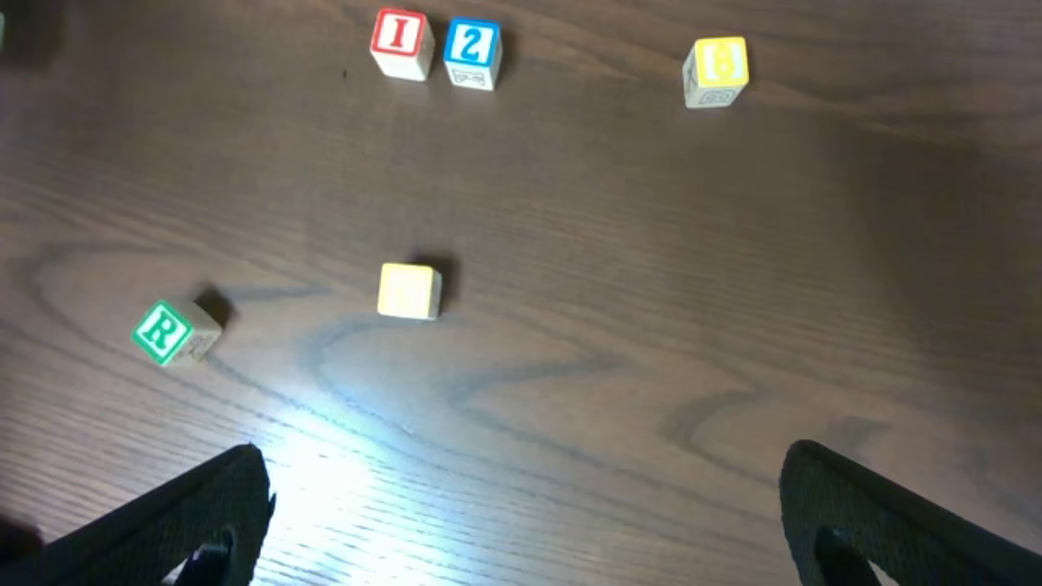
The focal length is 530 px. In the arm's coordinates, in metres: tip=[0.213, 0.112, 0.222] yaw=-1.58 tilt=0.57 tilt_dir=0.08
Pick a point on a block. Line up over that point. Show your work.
Block: at (718, 62)
Spot straight below the gripper: (538, 398)
Gap right in the picture ~ 0.108 m
Gap up in the picture ~ 0.200 m
Picture right, in the arm's axes = (cos(yaw), sin(yaw)) = (cos(-1.58), sin(-1.58)) = (-0.009, -1.000)
Picture up, in the arm's axes = (-sin(yaw), cos(yaw)) = (1.000, -0.009)
Move = gap right * picture right + gap up * picture up = 0.108 * (-0.009, -1.000) + 0.200 * (1.000, -0.009) = (0.199, -0.110) m
Goal = tip + move = (0.213, 0.112) + (0.199, -0.110) = (0.412, 0.002) m
Distance to move = sqrt(0.199**2 + (-0.110)**2) = 0.227 m
Lined up before moving (within 0.02 m)? 0.227 >= 0.02, so no
